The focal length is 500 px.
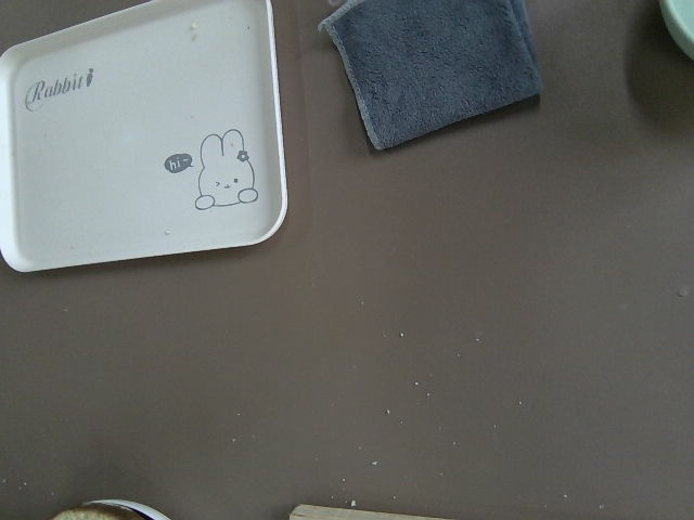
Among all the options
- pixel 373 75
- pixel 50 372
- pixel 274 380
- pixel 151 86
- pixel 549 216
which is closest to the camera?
pixel 549 216

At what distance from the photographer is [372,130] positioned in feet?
1.204

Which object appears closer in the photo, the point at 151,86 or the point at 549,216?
the point at 549,216

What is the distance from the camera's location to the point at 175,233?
43.3 cm

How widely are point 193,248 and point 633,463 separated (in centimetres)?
35.5

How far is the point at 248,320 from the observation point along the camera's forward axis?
16.18 inches

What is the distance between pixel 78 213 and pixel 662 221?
1.562 feet

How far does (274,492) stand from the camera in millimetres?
399

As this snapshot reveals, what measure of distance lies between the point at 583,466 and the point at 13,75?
0.607 m

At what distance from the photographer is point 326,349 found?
1.275 ft

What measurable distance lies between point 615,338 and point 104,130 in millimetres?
453

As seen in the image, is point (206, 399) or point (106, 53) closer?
point (206, 399)

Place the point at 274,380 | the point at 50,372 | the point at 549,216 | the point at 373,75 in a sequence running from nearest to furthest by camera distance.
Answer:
the point at 549,216, the point at 373,75, the point at 274,380, the point at 50,372

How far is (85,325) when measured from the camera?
0.466 meters

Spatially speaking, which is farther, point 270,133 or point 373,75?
point 270,133

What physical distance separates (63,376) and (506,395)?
15.74 inches

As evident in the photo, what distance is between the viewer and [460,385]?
0.355 m

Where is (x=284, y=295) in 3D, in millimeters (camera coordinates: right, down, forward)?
(-51, 29, 401)

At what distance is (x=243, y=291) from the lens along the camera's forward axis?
16.27 inches

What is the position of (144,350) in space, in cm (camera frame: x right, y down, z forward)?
(-18.0, 8.2, 44.4)

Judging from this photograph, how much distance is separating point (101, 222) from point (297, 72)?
0.227 meters

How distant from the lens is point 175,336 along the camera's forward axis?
434mm

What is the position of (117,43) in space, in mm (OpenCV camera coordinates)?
(-211, -196, 457)
